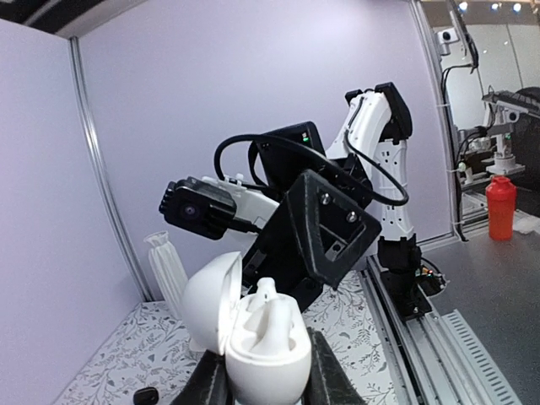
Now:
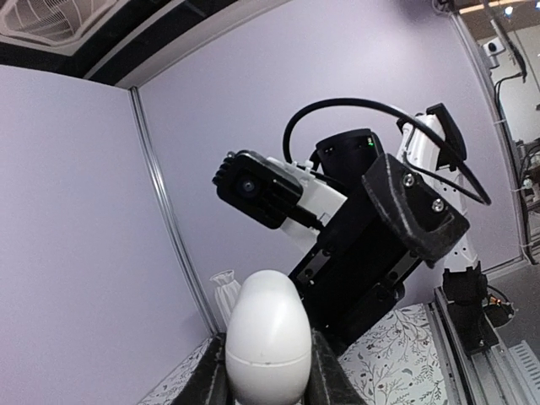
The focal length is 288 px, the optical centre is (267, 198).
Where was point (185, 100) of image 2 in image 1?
[126, 53]
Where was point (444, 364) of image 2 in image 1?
[379, 329]
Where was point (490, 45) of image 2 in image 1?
[445, 33]
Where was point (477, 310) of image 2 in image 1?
[411, 280]
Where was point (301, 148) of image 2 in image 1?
[242, 109]
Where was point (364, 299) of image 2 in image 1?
moved
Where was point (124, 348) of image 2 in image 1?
[59, 316]
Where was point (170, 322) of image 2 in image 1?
[103, 287]
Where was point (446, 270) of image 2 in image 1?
[381, 237]
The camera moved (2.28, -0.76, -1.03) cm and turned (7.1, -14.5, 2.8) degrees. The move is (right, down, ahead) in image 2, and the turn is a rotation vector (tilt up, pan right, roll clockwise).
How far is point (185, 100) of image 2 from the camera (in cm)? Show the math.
Match in image 1: (126, 53)
Lens distortion: too large to triangulate
Estimated depth ≈ 87.0 cm
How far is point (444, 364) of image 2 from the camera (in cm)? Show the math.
Match in image 1: (379, 329)
Lens distortion: too large to triangulate
Estimated depth ≈ 39.8 cm
